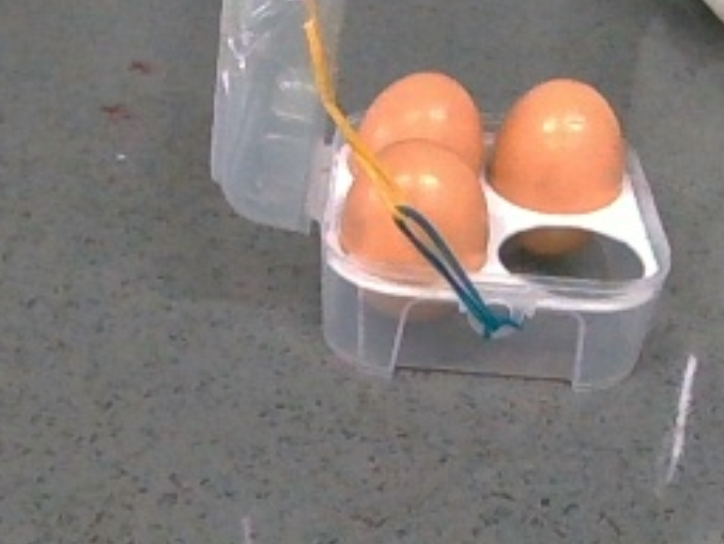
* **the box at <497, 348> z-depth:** 32 cm.
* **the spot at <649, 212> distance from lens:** 35 cm.
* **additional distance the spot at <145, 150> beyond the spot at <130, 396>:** 12 cm.
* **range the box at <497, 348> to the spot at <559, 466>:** 4 cm.
